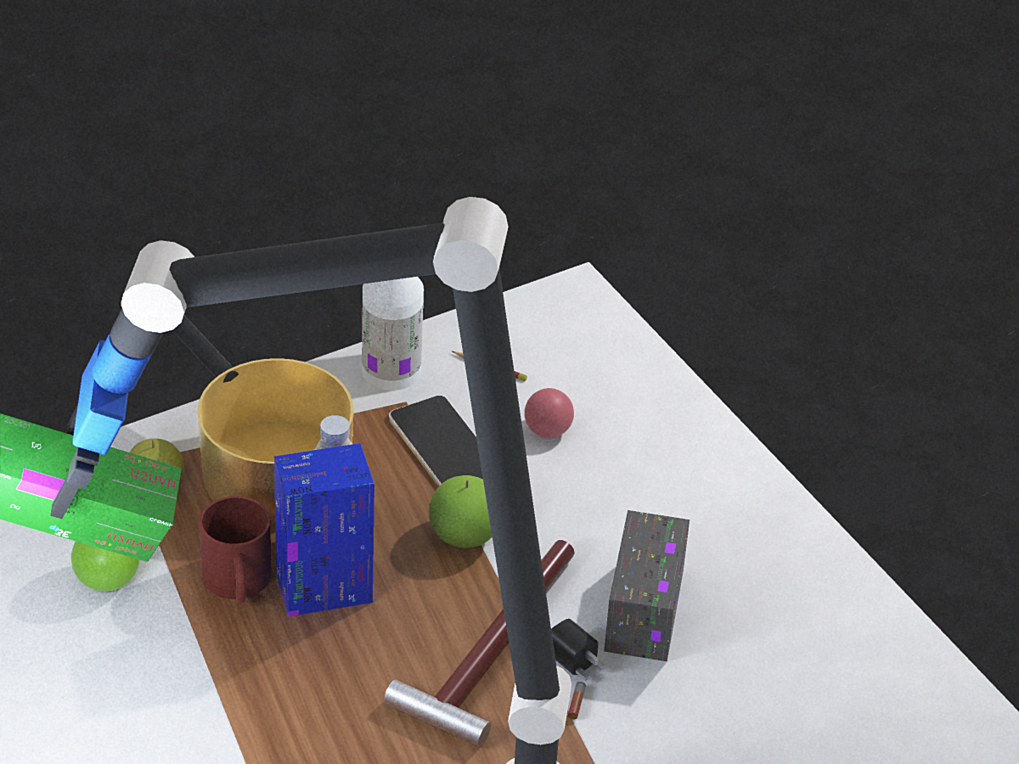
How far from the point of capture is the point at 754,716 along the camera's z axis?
272.8cm

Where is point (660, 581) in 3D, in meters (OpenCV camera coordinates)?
(0.156, 0.207, 2.754)

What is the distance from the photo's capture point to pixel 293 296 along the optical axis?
4517mm

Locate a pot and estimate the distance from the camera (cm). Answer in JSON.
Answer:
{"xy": [258, 417], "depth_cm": 300.8}

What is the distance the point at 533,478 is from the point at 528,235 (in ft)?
5.68

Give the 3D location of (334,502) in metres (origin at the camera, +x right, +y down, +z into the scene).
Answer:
(-0.178, 0.122, 2.705)

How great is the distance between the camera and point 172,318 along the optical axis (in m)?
2.24

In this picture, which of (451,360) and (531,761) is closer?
(531,761)

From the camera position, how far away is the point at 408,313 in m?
3.00

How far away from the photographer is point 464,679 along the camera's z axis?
8.903 ft

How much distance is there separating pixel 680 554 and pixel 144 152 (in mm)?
2262

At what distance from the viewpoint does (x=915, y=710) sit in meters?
2.74

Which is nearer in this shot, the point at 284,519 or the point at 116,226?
the point at 284,519

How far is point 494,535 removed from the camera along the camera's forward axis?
2.37 metres

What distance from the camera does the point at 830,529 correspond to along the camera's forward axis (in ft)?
9.63

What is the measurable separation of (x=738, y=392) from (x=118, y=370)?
220.8cm

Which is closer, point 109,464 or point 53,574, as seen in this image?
point 109,464

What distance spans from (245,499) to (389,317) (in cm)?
30.7
